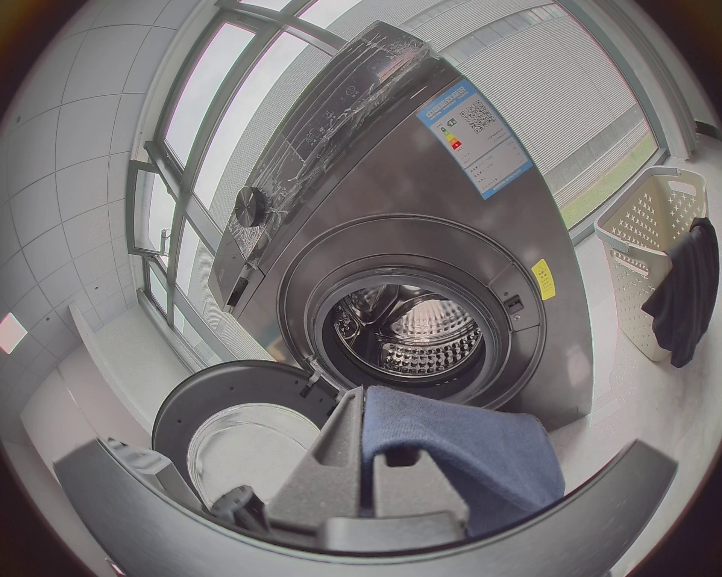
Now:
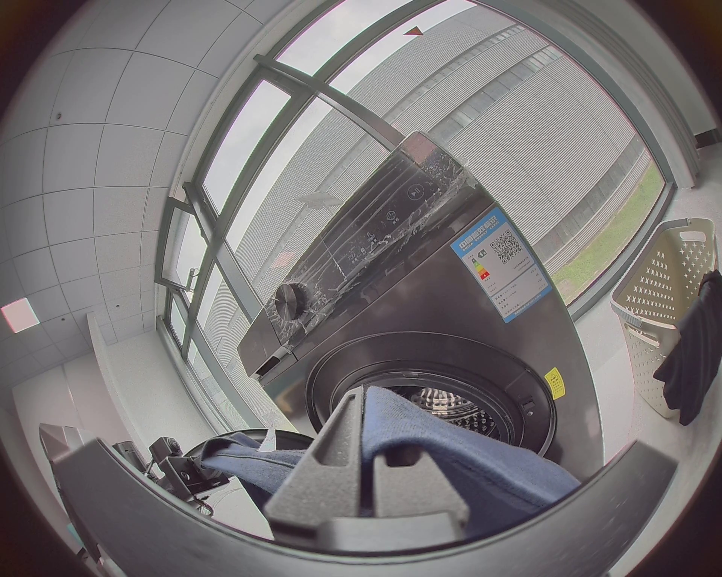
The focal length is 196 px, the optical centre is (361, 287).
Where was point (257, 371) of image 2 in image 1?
[228, 301]
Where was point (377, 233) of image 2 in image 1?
[336, 110]
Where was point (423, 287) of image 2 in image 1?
[389, 161]
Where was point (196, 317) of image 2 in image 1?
[176, 281]
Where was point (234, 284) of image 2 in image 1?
[208, 236]
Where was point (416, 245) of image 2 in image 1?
[379, 117]
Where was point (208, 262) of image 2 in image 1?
[179, 219]
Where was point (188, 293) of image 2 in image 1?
[164, 257]
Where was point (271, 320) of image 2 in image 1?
[234, 236]
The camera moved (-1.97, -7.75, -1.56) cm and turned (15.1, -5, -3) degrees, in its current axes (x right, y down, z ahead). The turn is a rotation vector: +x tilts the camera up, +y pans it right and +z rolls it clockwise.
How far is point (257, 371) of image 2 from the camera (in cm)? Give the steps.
Same point in image 1: (228, 301)
Lens distortion: too large to triangulate
Depth by eye: about 40.4 cm
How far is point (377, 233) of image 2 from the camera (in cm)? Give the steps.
Same point in image 1: (336, 110)
Lens distortion: too large to triangulate
Depth by eye: about 22.3 cm
